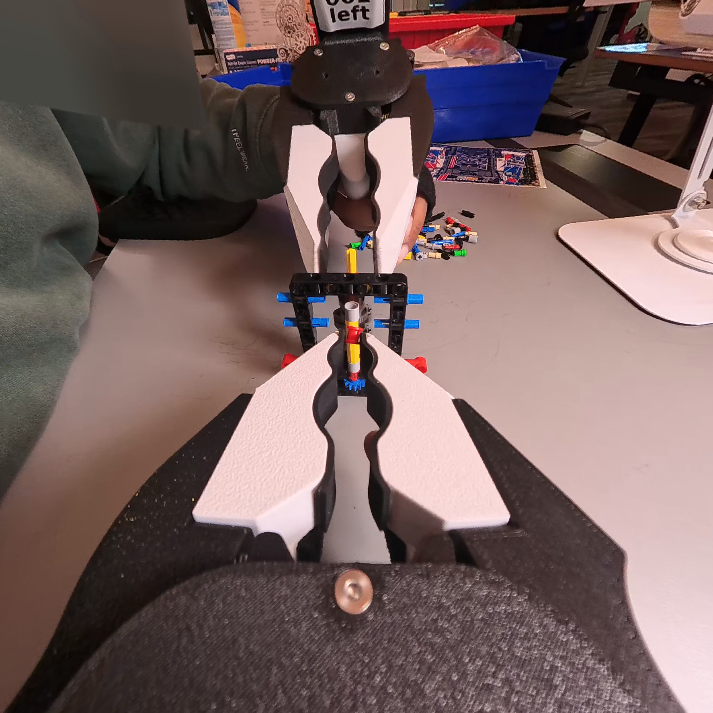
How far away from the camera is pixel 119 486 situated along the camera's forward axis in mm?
177

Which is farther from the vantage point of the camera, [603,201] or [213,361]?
[603,201]

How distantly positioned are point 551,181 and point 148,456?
561mm

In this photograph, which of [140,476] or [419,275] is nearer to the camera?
[140,476]

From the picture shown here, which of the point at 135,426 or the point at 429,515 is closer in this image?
the point at 429,515

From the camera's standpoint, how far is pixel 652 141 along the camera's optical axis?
2.563m

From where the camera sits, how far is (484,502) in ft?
0.216

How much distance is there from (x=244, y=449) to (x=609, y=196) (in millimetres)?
531

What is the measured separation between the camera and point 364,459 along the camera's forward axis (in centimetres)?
18.4

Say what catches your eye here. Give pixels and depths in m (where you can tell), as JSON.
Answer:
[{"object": "yellow axle", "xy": [351, 346]}, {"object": "printed sheet", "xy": [483, 166], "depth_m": 0.501}, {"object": "small blue gear", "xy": [353, 384], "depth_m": 0.196}]

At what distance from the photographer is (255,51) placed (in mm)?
863

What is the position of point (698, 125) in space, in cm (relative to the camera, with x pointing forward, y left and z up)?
(153.0, -157.6, 106.1)

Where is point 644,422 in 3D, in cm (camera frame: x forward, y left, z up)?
(19.4, -17.3, -4.0)

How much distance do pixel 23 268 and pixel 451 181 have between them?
0.476 metres

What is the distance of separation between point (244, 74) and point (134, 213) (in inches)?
14.85

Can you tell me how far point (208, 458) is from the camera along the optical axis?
7.5 centimetres

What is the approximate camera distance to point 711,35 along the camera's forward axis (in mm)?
253

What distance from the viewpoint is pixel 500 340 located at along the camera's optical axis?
0.245 meters
